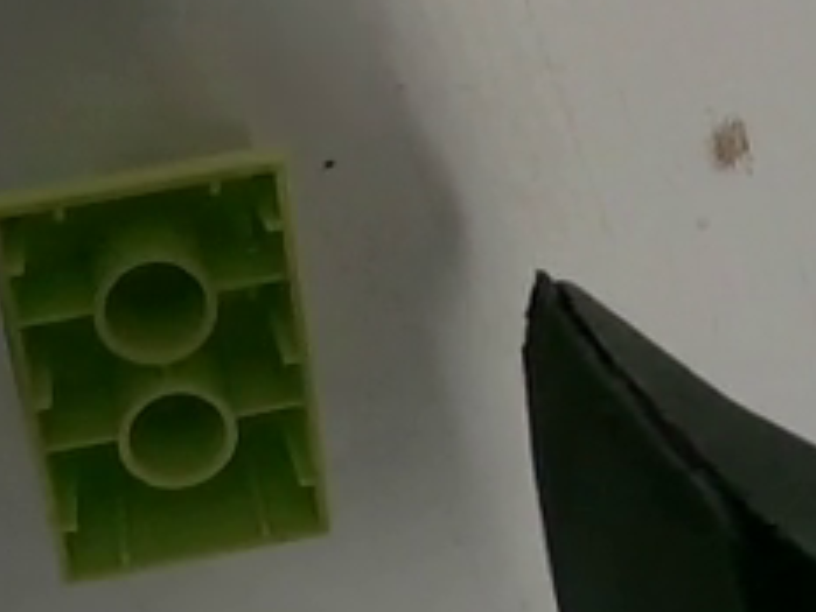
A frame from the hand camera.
**How wide is the lime green lego near (152, 316), for grasping purposes?**
Best guess: 3.1 cm.

**What's the distance from my viewpoint to the lime green lego near (152, 316)?**
14.9 cm, roughly.

